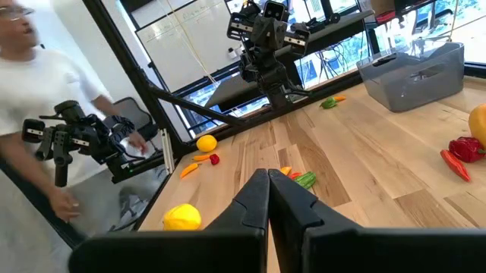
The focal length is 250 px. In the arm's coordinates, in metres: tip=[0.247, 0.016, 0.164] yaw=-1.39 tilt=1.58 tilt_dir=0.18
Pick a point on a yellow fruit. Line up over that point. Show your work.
Yellow fruit: pixel (183, 216)
Where the gripper would land: below the image
Error right in the image ≈ -0.183 m
Error up in the image ≈ 0.231 m
Image right, in the arm's axes = (cos(yaw), sin(yaw)) = (cos(-1.39), sin(-1.39)) = (0.180, -0.984)
Image up, in the arm's axes = (-sin(yaw), cos(yaw)) = (0.984, 0.180)
Move = error right × image right + error up × image up = -0.183 × (0.180, -0.984) + 0.231 × (0.984, 0.180) = (0.194, 0.222) m
New position = tip + move = (0.247, 0.016) + (0.194, 0.222) = (0.441, 0.238) m
Length of the move = √(0.194² + 0.222²) = 0.295 m
Lined up to begin with (within 0.02 m)? 0.295 ≥ 0.02, so no
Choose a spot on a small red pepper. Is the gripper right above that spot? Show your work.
Small red pepper: pixel (466, 148)
Where the gripper would land: below the image
Error right in the image ≈ 0.212 m
Error up in the image ≈ 0.181 m
Image right, in the arm's axes = (cos(yaw), sin(yaw)) = (cos(-1.39), sin(-1.39)) = (0.180, -0.984)
Image up, in the arm's axes = (-sin(yaw), cos(yaw)) = (0.984, 0.180)
Move = error right × image right + error up × image up = 0.212 × (0.180, -0.984) + 0.181 × (0.984, 0.180) = (0.216, -0.176) m
New position = tip + move = (0.247, 0.016) + (0.216, -0.176) = (0.463, -0.160) m
Length of the move = √(0.216² + (-0.176)²) = 0.279 m
Lined up (within 0.02 m)? 0.279 ≥ 0.02, so no
